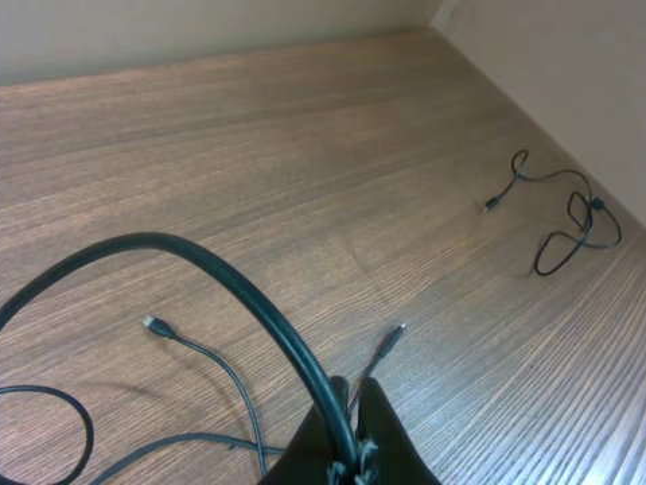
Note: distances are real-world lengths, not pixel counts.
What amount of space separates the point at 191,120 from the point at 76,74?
0.428 ft

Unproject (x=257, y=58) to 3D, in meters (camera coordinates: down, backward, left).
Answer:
(-0.240, -0.577, 0.084)

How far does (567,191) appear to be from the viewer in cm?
63.1

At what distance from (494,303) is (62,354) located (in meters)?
0.40

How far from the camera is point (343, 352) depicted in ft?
1.26

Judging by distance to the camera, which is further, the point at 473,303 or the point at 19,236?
the point at 473,303

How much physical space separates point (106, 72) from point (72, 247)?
222mm

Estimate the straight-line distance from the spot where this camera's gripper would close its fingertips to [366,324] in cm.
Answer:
31.5

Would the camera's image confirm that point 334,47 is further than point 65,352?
Yes

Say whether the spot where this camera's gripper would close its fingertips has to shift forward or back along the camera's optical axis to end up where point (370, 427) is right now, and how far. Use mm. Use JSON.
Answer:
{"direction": "back", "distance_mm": 26}

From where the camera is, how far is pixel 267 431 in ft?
1.08

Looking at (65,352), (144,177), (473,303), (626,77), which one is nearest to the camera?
(65,352)

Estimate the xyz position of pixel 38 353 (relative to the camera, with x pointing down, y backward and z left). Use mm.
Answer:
(77, -318, 197)

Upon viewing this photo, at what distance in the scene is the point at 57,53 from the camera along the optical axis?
45.6cm

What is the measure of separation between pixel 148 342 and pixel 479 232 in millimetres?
381

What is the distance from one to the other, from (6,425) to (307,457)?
31.6 cm

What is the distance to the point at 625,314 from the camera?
52.0cm

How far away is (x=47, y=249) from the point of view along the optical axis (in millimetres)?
361

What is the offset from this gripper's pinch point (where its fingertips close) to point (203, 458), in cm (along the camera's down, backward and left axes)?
(11.7, -21.4, 8.9)

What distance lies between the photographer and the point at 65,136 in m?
0.42

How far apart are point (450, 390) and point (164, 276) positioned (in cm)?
27.1

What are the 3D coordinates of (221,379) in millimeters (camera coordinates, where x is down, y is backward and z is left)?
(105, -342, 77)

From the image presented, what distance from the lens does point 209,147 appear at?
46.8 centimetres

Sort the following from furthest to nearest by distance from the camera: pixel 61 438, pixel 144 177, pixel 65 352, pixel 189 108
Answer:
1. pixel 189 108
2. pixel 144 177
3. pixel 65 352
4. pixel 61 438

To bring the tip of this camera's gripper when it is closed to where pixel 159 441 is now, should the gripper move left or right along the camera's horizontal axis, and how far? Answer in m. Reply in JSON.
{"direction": "left", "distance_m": 0.119}

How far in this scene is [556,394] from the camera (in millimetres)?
423

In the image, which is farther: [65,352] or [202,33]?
[202,33]
